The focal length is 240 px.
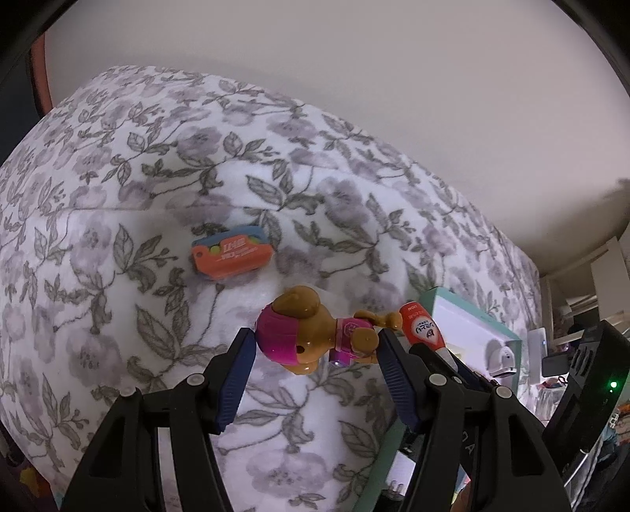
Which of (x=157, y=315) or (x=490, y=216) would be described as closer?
(x=157, y=315)

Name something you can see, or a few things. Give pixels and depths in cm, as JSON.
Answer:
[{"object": "flowery blanket", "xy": [117, 236], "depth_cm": 18.6}, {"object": "toy dog", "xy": [315, 335], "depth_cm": 10.6}, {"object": "flat orange knife case", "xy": [232, 258], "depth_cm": 20.1}]

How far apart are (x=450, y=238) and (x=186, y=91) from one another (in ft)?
1.664

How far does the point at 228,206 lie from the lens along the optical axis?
235 millimetres

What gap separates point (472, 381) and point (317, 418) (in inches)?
5.37

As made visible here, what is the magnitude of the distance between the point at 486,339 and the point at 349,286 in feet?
0.784

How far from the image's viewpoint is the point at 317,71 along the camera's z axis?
305mm

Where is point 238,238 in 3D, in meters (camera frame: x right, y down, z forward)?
(-0.068, -0.028, 0.209)

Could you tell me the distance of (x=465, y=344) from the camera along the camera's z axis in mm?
266

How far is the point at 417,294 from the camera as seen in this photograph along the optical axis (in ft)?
0.893

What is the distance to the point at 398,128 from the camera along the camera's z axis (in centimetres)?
34.9

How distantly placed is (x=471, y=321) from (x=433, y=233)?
0.452 ft

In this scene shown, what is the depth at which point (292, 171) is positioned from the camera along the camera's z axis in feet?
0.888

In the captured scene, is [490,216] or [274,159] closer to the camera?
[274,159]

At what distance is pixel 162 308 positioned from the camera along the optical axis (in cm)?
18.3

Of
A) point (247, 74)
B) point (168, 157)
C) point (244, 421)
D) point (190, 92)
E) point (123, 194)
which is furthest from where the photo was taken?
point (247, 74)

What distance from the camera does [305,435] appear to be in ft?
0.593

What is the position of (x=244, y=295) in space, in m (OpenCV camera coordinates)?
(-0.063, 0.023, 0.212)
